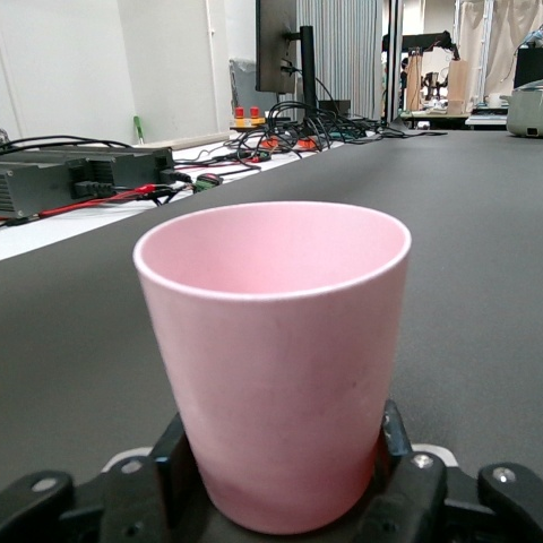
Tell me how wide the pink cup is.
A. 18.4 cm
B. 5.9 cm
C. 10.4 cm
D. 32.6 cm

B

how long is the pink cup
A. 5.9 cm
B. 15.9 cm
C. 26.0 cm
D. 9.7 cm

D

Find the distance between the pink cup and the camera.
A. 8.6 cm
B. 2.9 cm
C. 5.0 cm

A

